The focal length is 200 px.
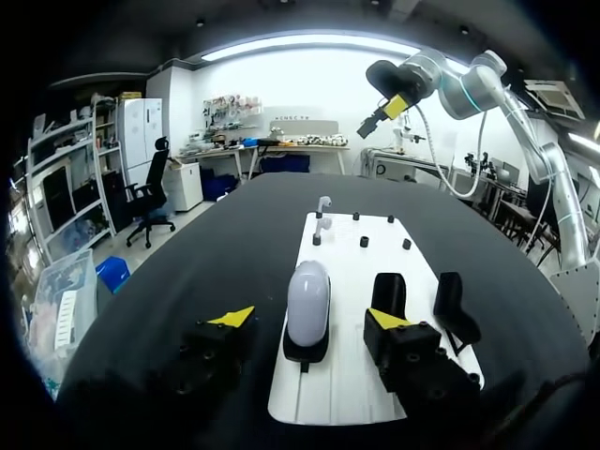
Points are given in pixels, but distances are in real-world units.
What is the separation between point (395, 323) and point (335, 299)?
90 millimetres

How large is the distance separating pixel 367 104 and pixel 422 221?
288.9 cm

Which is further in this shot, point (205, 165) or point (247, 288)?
point (205, 165)

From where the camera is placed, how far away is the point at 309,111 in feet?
8.440

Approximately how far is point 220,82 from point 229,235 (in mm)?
3724

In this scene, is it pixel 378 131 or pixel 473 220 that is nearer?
pixel 473 220

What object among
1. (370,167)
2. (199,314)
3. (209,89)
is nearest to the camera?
(199,314)

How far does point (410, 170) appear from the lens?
9.057 ft

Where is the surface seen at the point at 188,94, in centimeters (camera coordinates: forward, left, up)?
(239.1, 231.1, 262.1)

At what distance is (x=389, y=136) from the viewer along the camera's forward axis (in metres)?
2.541

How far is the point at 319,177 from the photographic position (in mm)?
618

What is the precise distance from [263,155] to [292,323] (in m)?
2.777

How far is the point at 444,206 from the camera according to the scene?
0.444m

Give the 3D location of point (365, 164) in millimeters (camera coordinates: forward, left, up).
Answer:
(2533, -703, 980)

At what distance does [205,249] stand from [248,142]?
2.667 metres

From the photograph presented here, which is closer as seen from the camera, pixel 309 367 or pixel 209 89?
pixel 309 367

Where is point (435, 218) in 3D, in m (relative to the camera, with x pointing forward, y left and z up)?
(0.363, -0.258, 0.036)

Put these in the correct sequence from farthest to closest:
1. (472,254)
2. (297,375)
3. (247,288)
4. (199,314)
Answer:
(472,254)
(247,288)
(199,314)
(297,375)

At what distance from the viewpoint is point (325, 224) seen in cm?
23.6

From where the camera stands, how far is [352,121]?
100.92 inches

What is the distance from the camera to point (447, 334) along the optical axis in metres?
0.125

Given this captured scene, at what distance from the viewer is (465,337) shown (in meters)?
0.097
